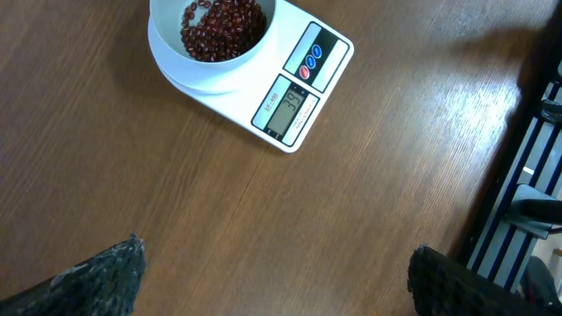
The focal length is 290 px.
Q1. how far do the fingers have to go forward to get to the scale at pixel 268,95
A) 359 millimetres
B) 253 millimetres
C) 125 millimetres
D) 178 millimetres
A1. B

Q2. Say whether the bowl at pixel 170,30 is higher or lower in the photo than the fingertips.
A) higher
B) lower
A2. A

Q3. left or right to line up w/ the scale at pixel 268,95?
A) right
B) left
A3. B

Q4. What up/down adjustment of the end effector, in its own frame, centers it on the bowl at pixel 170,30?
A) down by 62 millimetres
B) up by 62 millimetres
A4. B

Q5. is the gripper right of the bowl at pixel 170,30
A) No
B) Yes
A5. B

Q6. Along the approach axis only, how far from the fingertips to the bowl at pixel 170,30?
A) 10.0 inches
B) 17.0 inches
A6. A

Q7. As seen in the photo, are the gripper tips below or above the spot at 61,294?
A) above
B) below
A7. A

